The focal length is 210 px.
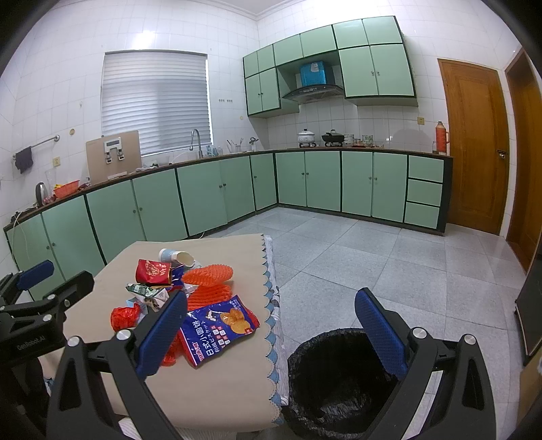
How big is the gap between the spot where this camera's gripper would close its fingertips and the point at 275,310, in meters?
0.253

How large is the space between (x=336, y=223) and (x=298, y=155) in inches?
37.67

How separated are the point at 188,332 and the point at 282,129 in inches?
129.39

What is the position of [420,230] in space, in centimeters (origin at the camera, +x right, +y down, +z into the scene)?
(150.1, -0.2, 170.2)

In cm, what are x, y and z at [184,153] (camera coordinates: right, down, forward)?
(-91.3, -81.6, 195.1)

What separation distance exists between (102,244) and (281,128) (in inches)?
114.34

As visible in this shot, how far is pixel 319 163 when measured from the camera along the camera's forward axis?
2260 mm

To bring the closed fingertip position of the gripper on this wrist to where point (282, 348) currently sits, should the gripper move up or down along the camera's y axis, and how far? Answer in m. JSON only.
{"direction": "down", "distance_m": 0.141}

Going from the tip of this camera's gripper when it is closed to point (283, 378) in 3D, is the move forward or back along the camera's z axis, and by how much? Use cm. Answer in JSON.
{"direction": "forward", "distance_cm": 9.7}

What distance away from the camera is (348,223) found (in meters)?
2.080

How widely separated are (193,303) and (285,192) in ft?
8.263

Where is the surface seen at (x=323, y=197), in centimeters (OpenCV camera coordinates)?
(61.0, -39.4, 238.2)

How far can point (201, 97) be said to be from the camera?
7.220 ft

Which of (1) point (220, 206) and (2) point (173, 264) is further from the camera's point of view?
(1) point (220, 206)

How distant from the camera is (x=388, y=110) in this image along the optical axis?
191.4cm

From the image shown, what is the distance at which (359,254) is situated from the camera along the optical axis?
4.882ft

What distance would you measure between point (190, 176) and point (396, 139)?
7.735 feet

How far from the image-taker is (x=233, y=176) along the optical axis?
7.310ft

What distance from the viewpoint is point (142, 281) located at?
1.162 feet

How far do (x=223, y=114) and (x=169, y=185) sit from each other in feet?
4.867

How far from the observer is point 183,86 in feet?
6.448

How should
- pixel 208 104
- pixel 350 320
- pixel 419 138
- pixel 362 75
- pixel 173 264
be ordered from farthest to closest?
pixel 208 104
pixel 419 138
pixel 362 75
pixel 350 320
pixel 173 264

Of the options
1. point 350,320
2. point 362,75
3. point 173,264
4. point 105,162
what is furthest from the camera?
point 362,75

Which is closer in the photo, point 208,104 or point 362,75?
point 362,75

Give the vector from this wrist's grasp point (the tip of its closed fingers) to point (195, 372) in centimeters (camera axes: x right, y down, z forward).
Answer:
(-11.2, 17.0, 10.7)

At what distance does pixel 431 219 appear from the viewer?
159.1 centimetres

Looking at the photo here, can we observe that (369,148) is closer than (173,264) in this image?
No
